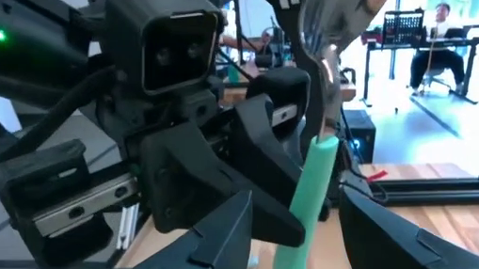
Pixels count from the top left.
Distance the end effector must still advance to draw level with the teal handle at (306,203)? Answer in m. Approximately 0.018 metres.
what sideways move puts the gripper in line with the teal handle at (306,203)? Answer in m. It's 0.003 metres to the right.
